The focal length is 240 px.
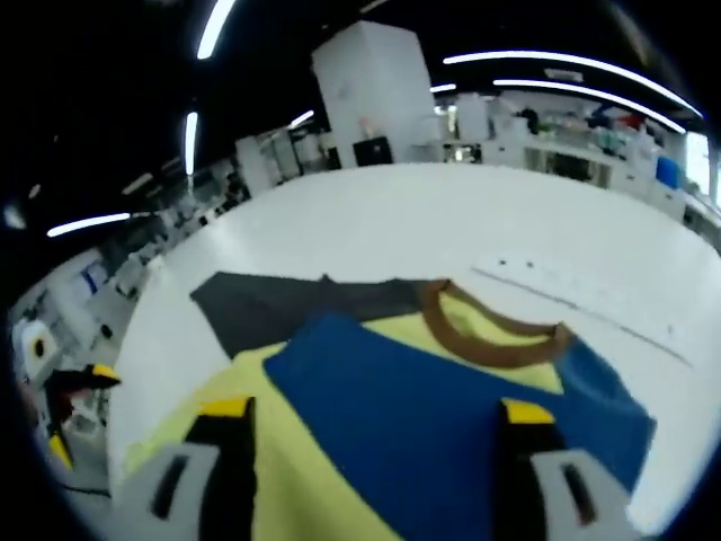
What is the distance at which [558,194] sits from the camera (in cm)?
39.6

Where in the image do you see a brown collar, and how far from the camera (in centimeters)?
[490,336], 17.2 centimeters

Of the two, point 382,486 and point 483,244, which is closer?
point 382,486

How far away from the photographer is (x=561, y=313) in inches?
6.65

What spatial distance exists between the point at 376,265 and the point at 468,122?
7.177 feet

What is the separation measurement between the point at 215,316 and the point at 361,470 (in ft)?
0.995

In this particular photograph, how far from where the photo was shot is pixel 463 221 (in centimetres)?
35.5

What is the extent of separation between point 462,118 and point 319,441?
2.415m

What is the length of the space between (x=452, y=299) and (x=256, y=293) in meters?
0.268

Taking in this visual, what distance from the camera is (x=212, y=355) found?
234mm

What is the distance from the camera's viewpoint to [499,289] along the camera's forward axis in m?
0.217

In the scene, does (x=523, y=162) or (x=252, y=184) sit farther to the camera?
(x=252, y=184)

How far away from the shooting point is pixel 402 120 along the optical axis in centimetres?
213.3

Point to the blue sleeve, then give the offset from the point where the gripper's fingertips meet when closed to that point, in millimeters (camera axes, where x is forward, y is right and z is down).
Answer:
(439, 428), offset (-3, 31, 30)

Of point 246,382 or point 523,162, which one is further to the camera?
point 523,162

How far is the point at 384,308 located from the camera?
0.763 feet

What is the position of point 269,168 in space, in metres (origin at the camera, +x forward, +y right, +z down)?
(4.553, -2.353, -2.828)

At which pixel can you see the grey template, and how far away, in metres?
(293, 310), 0.266 metres

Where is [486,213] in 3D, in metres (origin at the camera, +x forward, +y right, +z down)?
(0.365, 0.199, -0.136)

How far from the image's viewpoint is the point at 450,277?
24.9 cm
